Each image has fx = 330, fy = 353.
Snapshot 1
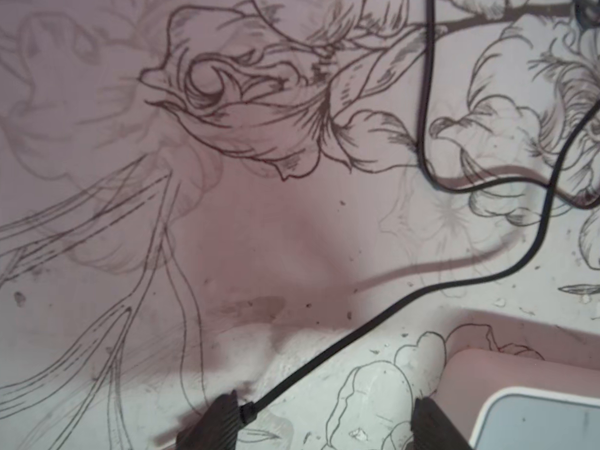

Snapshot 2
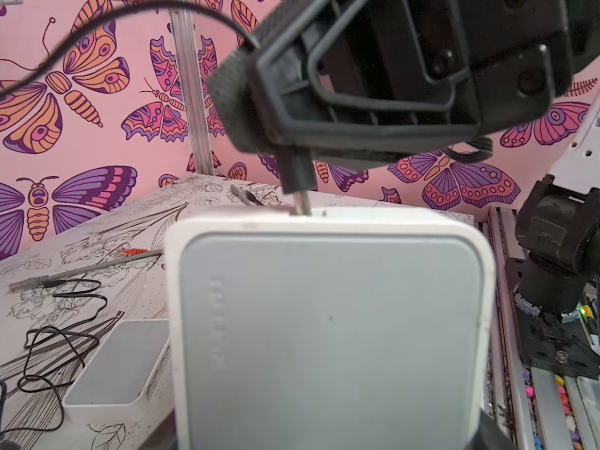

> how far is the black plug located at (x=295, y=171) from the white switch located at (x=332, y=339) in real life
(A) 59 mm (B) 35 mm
(B) 35 mm
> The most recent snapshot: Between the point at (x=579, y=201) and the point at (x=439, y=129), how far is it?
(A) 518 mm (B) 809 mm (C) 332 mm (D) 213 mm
(C) 332 mm
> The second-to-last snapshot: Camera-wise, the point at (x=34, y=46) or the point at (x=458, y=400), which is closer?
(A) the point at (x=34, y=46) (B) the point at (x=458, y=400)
(A) the point at (x=34, y=46)
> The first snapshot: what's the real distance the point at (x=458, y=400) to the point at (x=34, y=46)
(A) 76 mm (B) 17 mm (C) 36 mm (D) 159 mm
(D) 159 mm
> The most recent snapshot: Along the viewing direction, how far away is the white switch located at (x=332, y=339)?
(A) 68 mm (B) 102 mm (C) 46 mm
(A) 68 mm
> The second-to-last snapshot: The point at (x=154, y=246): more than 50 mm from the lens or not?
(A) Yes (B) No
(A) Yes
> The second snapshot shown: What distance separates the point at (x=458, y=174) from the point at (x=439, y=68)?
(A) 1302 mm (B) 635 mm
(B) 635 mm
